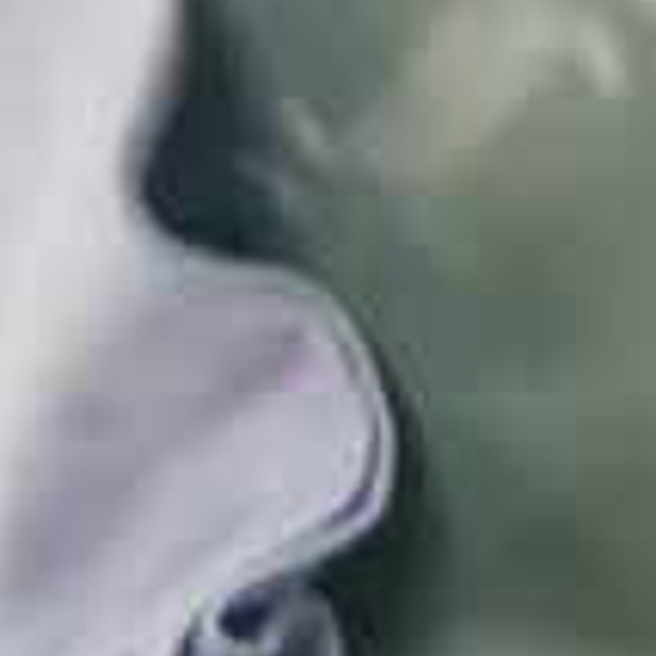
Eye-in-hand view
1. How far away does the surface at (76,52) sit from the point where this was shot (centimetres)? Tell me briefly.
The z-distance from the camera to the surface at (76,52) is 15.3 centimetres.
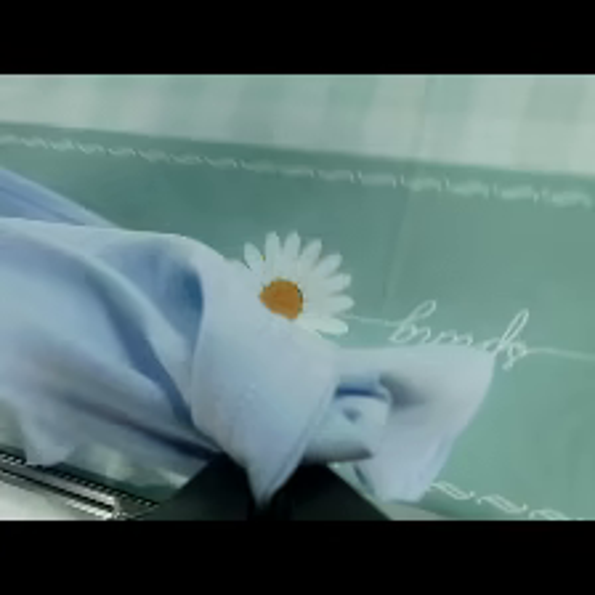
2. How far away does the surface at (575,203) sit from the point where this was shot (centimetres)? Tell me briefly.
The z-distance from the camera to the surface at (575,203) is 43.1 centimetres.
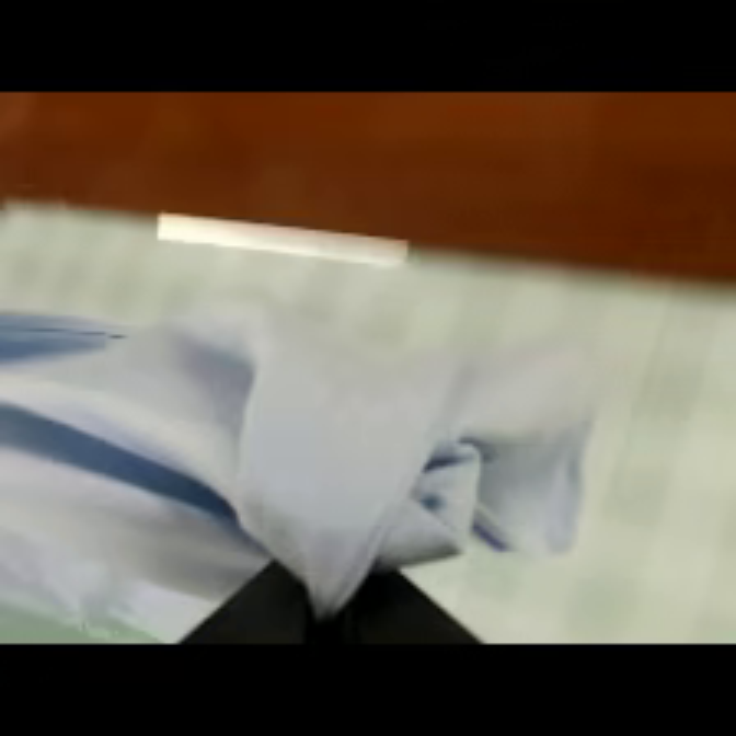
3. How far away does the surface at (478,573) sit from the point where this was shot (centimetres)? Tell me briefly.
The z-distance from the camera to the surface at (478,573) is 56.3 centimetres.
